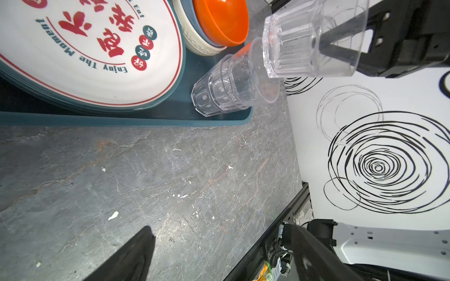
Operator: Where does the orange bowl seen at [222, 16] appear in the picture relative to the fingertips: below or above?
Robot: above
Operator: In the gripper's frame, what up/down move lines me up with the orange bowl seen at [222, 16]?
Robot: up 15.0 cm
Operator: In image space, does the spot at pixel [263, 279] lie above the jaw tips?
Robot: no
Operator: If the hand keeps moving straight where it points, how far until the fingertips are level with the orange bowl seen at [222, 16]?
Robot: 27.6 cm
